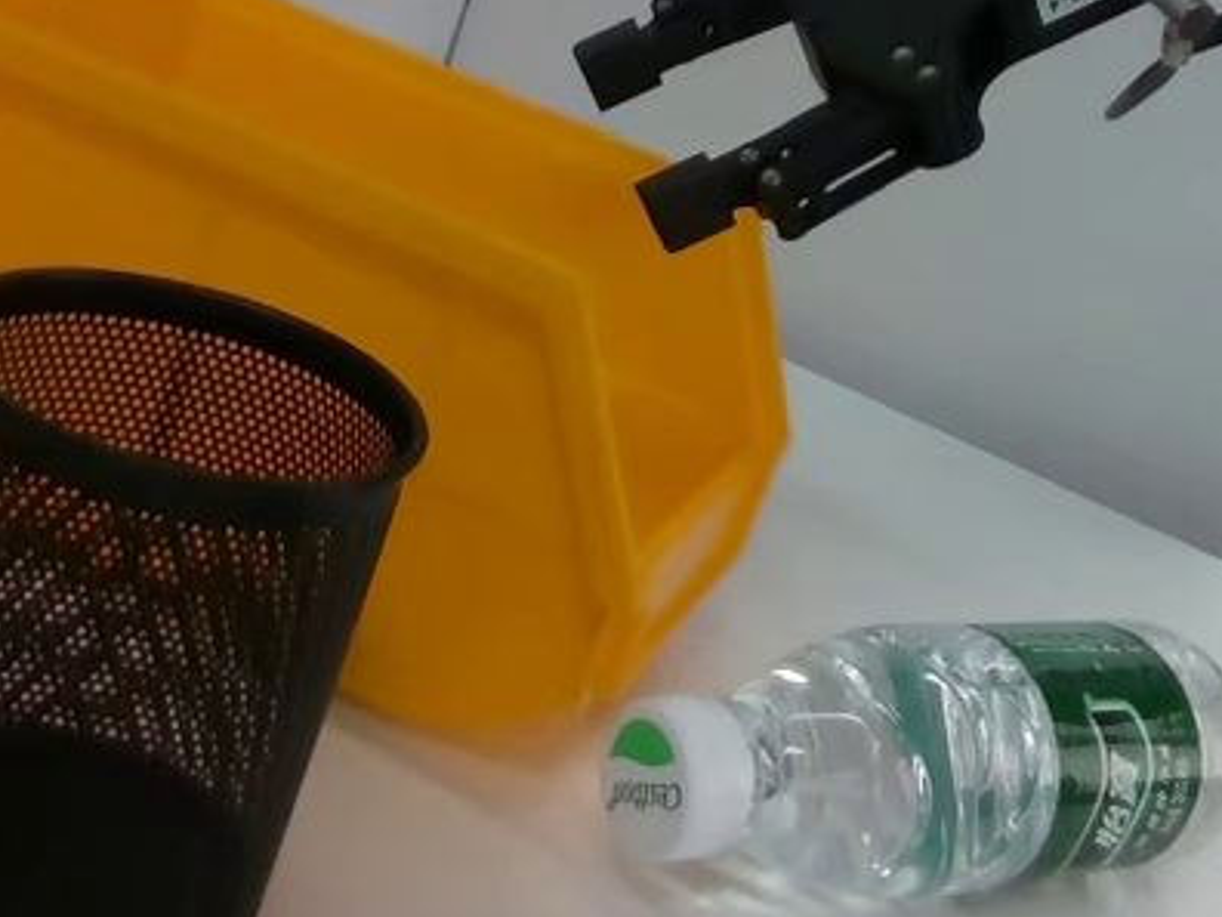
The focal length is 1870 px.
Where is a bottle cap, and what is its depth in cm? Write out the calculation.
Location: (677, 779)
Edge pixels: (678, 699), (678, 859)
Span in pixels = 859 − 699 = 160 px
Physical span ≈ 3.2 cm
Distance = focal length × physical span / span in pixels = 1870 × 3.2 / 160 = 37.4 cm
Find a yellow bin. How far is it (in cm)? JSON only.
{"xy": [149, 121], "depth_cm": 41.6}
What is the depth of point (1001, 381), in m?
0.81
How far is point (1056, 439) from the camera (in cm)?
80.7
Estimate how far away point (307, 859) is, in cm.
37.6
